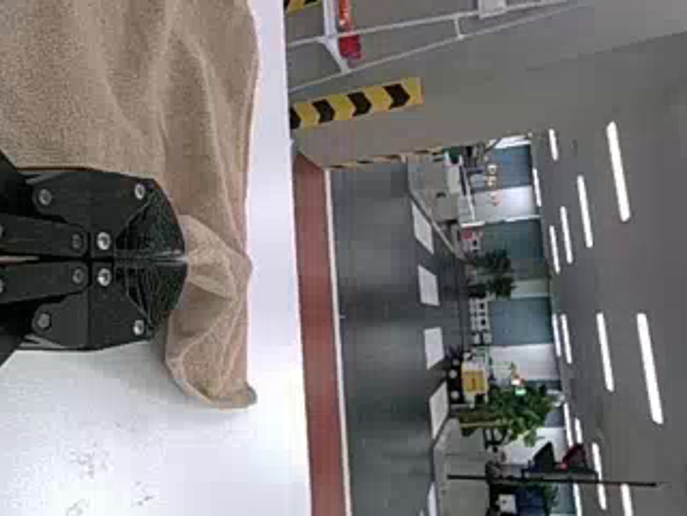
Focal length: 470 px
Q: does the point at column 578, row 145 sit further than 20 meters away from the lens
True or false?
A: false
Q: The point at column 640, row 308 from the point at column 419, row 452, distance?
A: Estimated: 319.7 centimeters.
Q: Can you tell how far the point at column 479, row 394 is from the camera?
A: The depth is 838.4 centimeters.
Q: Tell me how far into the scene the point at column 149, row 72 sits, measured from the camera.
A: I'd say 33.9 centimeters.
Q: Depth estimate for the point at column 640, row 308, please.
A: Its depth is about 564.2 centimeters.
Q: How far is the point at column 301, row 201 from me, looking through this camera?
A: I'd estimate 277.3 centimeters.
